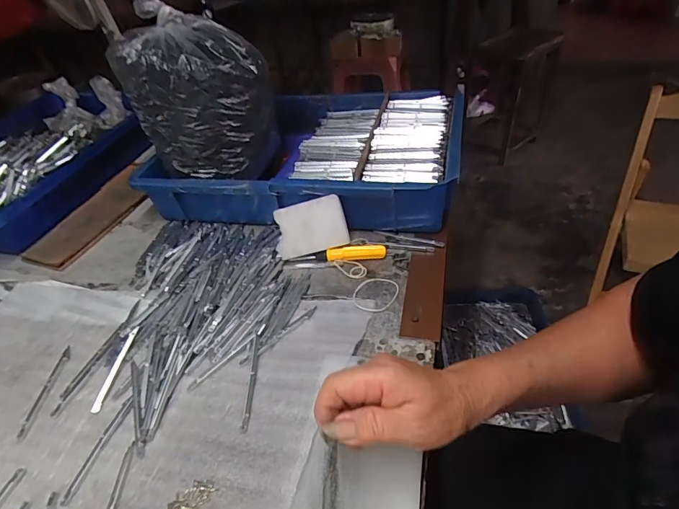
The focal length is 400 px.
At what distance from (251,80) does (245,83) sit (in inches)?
0.47

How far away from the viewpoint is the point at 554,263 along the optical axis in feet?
4.01

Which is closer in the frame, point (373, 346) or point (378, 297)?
point (373, 346)

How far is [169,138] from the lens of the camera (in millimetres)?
504

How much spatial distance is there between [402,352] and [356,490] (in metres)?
0.12

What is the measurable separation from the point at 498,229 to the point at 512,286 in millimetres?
225

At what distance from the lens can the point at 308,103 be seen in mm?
655

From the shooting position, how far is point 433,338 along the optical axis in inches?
14.97

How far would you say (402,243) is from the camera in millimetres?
482

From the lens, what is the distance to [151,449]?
0.33m

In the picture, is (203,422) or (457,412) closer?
(457,412)

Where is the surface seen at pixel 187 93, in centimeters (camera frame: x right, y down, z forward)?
(-17.6, -18.6, 46.6)

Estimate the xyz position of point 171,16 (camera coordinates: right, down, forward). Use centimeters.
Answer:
(-19.9, -28.2, 47.7)

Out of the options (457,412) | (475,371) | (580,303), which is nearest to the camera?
(457,412)

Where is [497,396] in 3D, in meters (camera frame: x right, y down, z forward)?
(0.108, 0.097, 0.275)

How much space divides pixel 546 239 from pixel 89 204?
124.5 centimetres

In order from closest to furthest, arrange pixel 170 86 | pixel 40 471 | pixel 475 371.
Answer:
pixel 475 371, pixel 40 471, pixel 170 86

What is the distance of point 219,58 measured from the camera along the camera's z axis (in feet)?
1.54

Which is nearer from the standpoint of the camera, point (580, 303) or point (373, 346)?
point (373, 346)

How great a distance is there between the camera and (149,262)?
1.661 feet

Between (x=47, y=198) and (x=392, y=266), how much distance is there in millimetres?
473

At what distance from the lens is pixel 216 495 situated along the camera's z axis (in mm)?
299

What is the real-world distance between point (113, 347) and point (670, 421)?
0.44m
